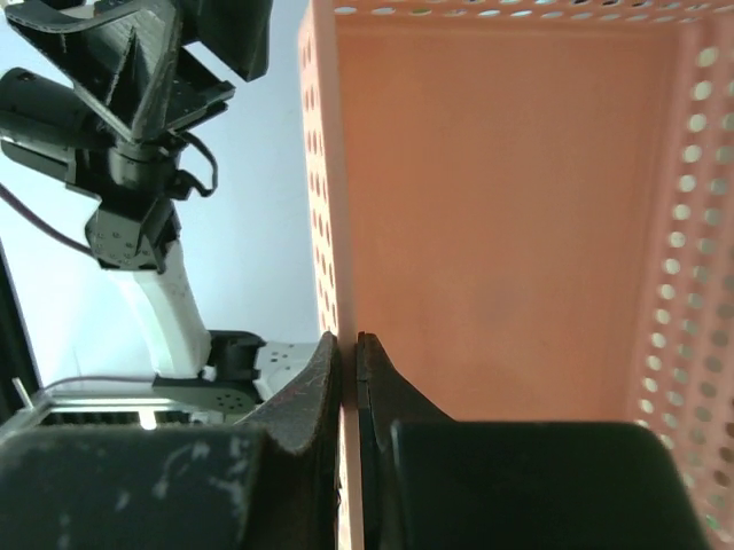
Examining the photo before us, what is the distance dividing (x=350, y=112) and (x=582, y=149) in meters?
0.118

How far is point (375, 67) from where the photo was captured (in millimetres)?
192

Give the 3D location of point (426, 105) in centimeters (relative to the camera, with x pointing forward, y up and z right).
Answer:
(19.9, 7.7, 2.6)

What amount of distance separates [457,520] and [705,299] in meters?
0.264

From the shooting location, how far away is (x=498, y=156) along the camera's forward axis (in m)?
0.213

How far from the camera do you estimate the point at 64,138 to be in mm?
332

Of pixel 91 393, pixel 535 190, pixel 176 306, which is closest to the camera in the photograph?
pixel 535 190

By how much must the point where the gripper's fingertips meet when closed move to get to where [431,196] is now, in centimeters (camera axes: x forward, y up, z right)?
(6.2, 5.9, 3.4)

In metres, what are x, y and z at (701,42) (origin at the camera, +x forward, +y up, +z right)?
(0.214, 0.113, 0.161)

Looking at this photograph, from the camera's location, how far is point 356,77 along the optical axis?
0.192 meters

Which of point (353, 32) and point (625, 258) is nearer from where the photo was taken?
point (353, 32)

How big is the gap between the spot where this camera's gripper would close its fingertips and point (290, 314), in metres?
0.752

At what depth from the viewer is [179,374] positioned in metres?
0.540

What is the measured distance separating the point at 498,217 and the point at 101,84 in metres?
0.238

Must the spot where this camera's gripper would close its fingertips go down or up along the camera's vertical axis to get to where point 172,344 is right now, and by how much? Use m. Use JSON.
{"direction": "down", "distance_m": 0.055}

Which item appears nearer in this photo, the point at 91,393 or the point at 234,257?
the point at 234,257

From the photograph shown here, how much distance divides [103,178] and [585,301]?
14.84 inches

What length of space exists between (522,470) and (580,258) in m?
0.231

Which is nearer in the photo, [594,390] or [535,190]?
[535,190]

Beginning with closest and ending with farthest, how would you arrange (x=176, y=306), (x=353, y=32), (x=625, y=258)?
(x=353, y=32) → (x=625, y=258) → (x=176, y=306)

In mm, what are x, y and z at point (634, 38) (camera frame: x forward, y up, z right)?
(211, 114, 127)

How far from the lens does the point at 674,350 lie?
0.809 ft

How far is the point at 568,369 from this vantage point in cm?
25.4

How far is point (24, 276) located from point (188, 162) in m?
0.406

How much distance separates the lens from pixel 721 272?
0.224 metres

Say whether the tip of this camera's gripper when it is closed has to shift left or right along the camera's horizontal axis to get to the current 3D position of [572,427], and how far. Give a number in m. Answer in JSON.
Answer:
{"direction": "right", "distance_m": 0.019}

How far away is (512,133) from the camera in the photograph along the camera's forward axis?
8.33 inches
